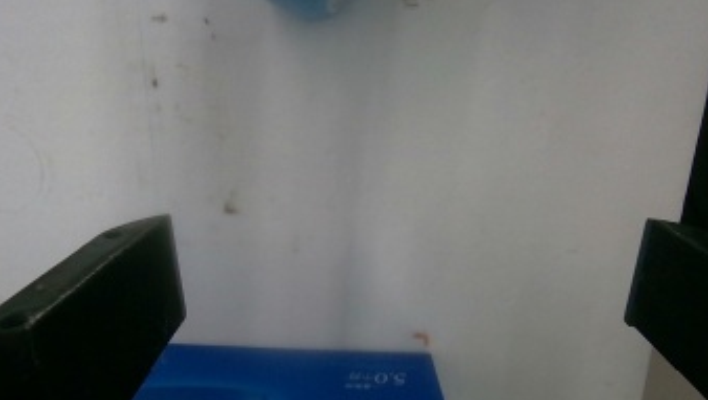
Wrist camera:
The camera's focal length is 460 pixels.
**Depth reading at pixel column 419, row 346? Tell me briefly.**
27.3 cm or so.

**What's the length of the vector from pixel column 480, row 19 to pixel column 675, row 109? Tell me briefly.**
roughly 11.7 cm

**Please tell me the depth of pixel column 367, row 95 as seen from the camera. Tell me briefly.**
24.0 cm.

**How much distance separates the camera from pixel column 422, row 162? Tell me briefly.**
Depth: 24.8 cm.

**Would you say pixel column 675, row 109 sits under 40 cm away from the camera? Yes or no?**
yes

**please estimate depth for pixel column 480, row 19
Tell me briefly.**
Depth: 23.2 cm.

